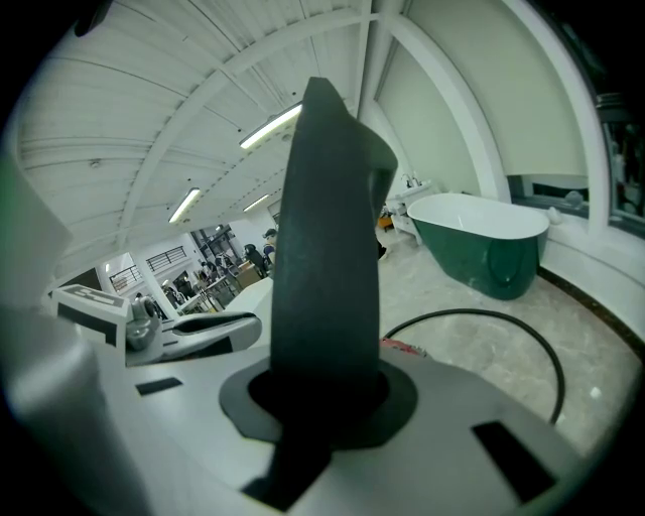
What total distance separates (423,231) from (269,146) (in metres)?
3.42

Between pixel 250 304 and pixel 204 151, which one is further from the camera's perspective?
pixel 204 151

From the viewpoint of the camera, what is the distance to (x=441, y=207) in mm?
1348

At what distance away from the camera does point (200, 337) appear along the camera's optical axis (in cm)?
9.8

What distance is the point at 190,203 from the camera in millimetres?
2924

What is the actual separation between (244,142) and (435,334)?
3.18m

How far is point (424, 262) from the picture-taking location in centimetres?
159.7

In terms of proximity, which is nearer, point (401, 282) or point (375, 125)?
point (401, 282)

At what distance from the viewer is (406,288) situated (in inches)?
54.98

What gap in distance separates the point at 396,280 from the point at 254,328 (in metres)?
1.71

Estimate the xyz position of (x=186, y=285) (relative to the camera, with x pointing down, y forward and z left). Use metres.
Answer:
(0.753, 3.533, 4.014)

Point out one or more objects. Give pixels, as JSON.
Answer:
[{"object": "black nozzle", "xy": [328, 252]}]

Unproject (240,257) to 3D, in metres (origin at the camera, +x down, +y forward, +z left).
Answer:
(-0.112, 6.219, 3.693)

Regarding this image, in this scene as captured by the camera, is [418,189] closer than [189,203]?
Yes

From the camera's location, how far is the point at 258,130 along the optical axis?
5.691 feet

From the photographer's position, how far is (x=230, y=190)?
372.3cm

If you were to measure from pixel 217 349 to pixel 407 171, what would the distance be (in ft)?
10.42

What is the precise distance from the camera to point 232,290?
4735mm
